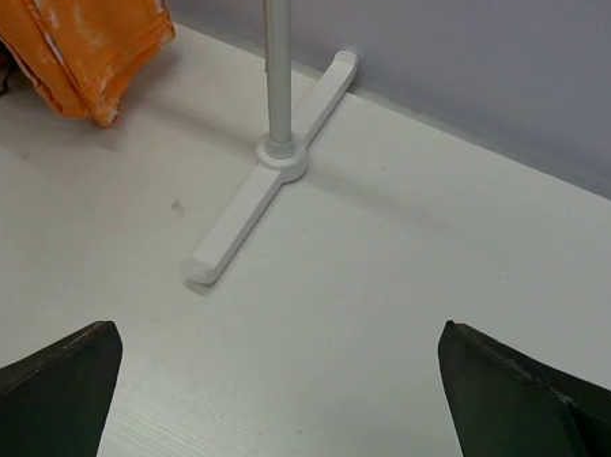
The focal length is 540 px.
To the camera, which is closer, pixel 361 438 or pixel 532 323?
pixel 361 438

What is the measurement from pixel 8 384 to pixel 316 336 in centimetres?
43.6

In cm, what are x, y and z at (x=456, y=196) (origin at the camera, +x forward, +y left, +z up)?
(62.3, -17.1, 3.6)

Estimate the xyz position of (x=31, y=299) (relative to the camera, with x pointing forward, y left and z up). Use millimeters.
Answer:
(512, 271, -71)

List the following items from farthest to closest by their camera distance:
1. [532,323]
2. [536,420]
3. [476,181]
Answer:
[476,181], [532,323], [536,420]

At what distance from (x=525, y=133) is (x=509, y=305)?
0.737ft

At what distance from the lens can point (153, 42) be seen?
633 mm

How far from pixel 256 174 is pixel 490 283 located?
27.4cm

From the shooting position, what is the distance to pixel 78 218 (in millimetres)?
567

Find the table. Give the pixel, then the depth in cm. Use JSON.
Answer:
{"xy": [315, 329], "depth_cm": 52.0}

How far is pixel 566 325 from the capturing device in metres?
0.545

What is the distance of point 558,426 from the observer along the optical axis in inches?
3.33

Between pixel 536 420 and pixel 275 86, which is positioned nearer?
pixel 536 420

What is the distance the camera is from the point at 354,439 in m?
0.466

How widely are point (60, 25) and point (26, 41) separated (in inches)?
1.45

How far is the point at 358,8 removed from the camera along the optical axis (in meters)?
0.644

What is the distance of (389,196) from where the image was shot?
2.021 feet

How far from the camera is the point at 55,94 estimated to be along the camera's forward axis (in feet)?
1.828
